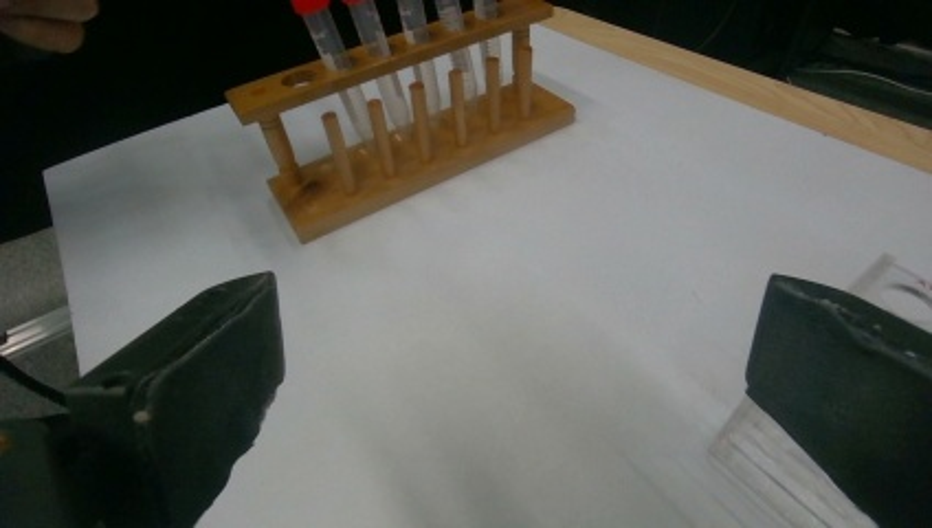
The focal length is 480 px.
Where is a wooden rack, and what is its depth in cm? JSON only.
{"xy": [335, 190], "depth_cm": 33.5}
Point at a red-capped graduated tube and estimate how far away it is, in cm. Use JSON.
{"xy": [354, 97], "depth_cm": 32.5}
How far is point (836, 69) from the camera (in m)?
1.606
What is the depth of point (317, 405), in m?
0.238
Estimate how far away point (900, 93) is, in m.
1.480
